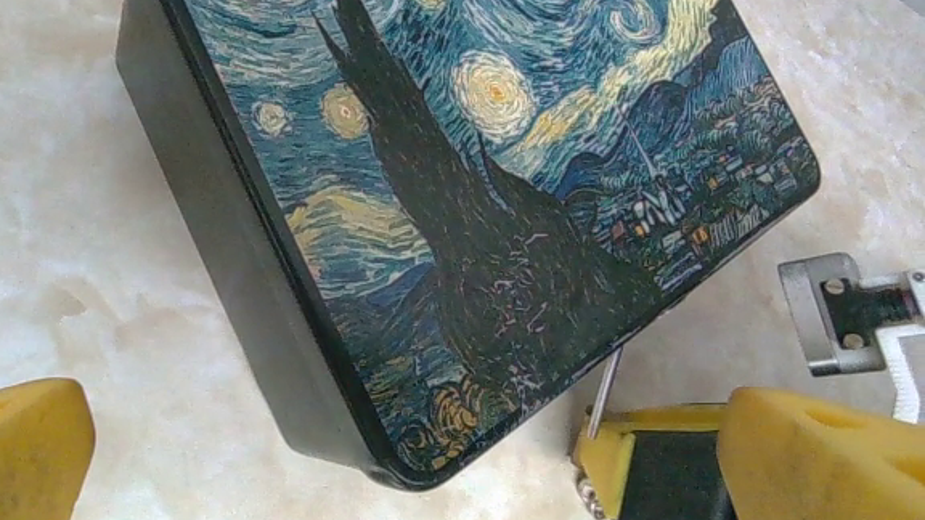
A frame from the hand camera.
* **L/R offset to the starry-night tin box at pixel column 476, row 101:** 0.9 in to the right
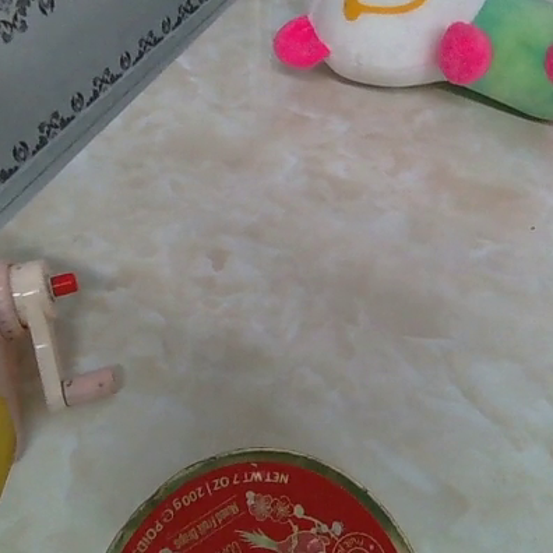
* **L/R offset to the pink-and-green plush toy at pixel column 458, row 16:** 3.8 in to the right
